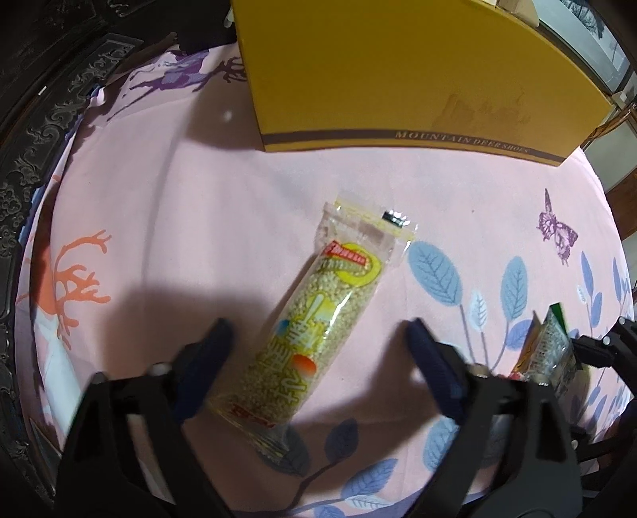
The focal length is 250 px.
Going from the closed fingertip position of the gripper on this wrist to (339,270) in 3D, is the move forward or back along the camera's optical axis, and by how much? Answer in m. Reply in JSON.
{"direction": "back", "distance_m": 0.025}

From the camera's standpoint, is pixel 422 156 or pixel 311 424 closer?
pixel 311 424

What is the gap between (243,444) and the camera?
93 mm

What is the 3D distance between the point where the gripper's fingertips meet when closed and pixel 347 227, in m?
0.05

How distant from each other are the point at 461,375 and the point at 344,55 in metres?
0.15

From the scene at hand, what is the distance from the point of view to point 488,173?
15.6 cm

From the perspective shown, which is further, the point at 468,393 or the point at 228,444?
the point at 228,444

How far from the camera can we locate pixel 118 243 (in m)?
0.13

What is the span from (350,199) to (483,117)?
11.9 centimetres

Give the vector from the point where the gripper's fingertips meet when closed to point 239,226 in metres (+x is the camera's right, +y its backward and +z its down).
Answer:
(-0.046, -0.006, -0.051)

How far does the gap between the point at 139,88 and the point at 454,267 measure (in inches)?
16.17

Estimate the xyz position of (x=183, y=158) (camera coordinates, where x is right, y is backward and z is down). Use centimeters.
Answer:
(-10.2, -15.4, -7.1)

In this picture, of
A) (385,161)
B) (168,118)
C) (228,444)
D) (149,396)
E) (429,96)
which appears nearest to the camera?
(149,396)

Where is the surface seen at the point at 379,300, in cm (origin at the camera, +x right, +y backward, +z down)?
(3.2, -12.3, 2.4)

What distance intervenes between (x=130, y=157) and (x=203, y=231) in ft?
0.43

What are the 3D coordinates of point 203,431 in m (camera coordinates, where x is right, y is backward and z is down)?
(-0.062, -0.094, 0.096)

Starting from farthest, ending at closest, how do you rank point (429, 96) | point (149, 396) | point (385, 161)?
1. point (385, 161)
2. point (429, 96)
3. point (149, 396)

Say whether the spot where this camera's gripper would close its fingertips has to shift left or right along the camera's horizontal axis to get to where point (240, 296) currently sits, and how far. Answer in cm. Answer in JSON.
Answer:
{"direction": "left", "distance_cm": 4.1}

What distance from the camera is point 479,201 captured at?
146 mm

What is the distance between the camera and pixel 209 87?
194 mm

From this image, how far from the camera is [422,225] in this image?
138mm

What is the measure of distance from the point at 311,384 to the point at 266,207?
0.10 meters

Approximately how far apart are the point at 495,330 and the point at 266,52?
0.20 m

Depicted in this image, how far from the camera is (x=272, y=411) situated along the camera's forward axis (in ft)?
0.28

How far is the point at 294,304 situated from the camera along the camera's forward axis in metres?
0.10

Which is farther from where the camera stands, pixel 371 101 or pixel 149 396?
pixel 371 101

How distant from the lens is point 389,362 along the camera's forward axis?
0.11 metres
